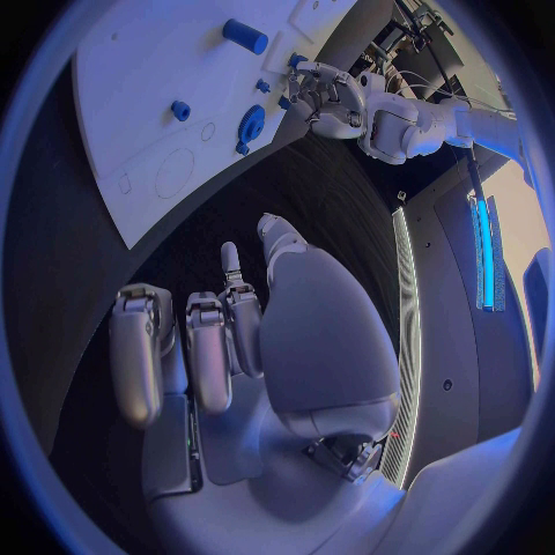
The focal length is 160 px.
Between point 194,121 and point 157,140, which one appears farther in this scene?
point 194,121

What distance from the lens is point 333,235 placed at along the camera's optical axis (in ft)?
3.451

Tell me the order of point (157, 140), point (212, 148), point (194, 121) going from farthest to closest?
point (212, 148)
point (194, 121)
point (157, 140)

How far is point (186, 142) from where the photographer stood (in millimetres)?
146

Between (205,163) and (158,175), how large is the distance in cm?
9.0

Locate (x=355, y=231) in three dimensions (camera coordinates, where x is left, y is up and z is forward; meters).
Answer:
(-0.732, 0.323, 1.252)

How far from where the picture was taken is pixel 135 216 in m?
0.141

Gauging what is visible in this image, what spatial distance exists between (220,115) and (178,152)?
0.229 ft

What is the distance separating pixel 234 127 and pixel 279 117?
0.170 metres

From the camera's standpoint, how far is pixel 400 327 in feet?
4.153

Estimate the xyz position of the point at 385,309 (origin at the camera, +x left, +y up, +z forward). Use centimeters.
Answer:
(-106.0, -24.2, 123.7)

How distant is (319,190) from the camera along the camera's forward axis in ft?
3.642

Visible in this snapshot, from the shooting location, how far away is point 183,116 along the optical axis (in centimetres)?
9.4

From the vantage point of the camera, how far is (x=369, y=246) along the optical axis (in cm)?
133.7

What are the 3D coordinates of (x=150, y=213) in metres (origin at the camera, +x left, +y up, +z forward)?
(0.164, 0.069, 0.166)

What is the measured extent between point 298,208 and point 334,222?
0.361 metres

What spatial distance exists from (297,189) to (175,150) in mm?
936

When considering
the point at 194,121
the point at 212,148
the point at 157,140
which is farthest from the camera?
the point at 212,148

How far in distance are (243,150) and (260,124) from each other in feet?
0.172

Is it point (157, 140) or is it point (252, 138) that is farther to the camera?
point (252, 138)

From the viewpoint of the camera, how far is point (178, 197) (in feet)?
0.674

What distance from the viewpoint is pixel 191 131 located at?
139mm
